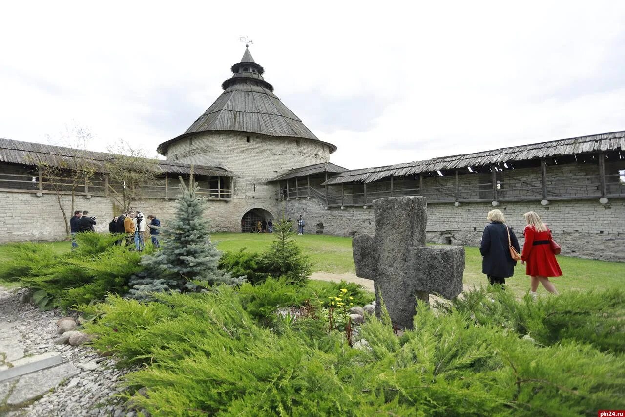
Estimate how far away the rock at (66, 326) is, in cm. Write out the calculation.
Opposite edges: (57, 326), (77, 326)
Actual span ≈ 21.6 cm
Span in pixels = 77 - 57 = 20 px
Focal length ≈ 300 px
Depth = focal length * actual span / span in pixels = 300 * 21.6 / 20 = 324.0 cm
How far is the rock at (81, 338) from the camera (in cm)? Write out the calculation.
Opposite edges: (68, 341), (90, 335)
Actual span ≈ 22.2 cm
Span in pixels = sqrt((90 - 68)^2 + (341 - 335)^2) = 23 px
Depth = focal length * actual span / span in pixels = 300 * 22.2 / 23 = 289.6 cm
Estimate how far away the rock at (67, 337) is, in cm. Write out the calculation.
Opposite edges: (55, 340), (82, 342)
Actual span ≈ 26.7 cm
Span in pixels = sqrt((82 - 55)^2 + (342 - 340)^2) = 27 px
Depth = focal length * actual span / span in pixels = 300 * 26.7 / 27 = 296.7 cm
